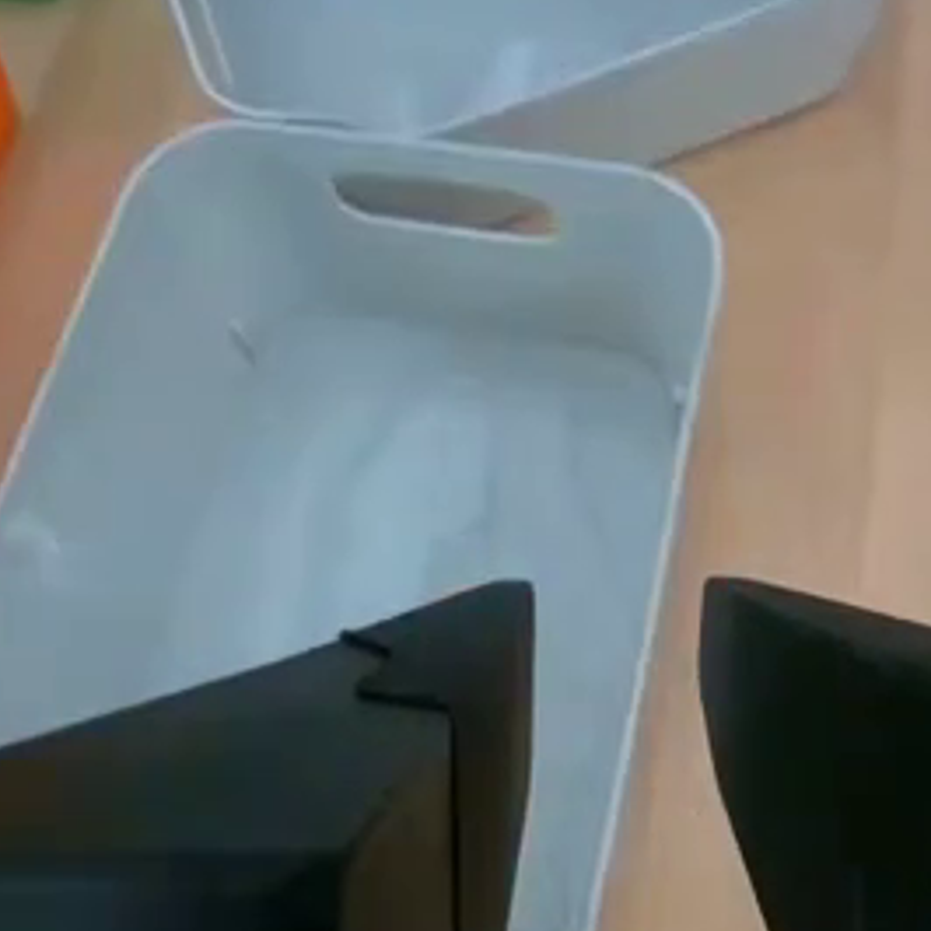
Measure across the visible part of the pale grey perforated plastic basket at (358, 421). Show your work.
Physical size ≈ 15.8 cm
Opposite edges: (36, 406), (645, 646)
Size in the image = sqrt((645 - 36)^2 + (646 - 406)^2) = 655 px
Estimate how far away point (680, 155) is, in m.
0.352
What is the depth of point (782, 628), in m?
0.084
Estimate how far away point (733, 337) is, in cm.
32.5
